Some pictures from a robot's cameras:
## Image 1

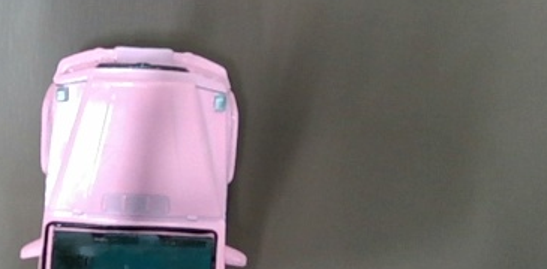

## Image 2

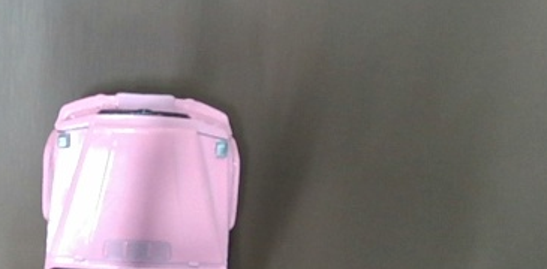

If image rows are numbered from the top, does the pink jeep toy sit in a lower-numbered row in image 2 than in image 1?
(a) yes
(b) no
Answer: b
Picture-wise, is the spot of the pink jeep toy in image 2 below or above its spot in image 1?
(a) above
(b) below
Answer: b
